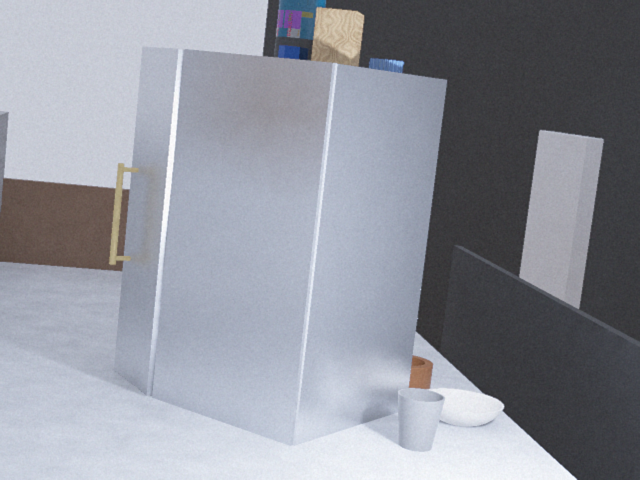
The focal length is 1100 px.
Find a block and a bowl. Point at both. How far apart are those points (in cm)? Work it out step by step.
Block: pixel (337, 36), depth ~ 161.3 cm
Bowl: pixel (468, 404), depth ~ 189.6 cm
Difference in the image plane ~ 62.4 cm
Depth difference = 189.6 - 161.3 = 28.3 cm
Distance = sqrt(difference in the image plane**2 + depth difference**2) = sqrt(62.4**2 + 28.3**2) = 68.5 cm
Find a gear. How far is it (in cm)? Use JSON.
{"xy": [386, 65], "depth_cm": 171.6}
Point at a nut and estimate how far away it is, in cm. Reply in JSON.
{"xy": [293, 52], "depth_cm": 163.8}
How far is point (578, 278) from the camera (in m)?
4.615
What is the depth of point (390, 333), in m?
1.792
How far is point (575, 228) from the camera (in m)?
4.579
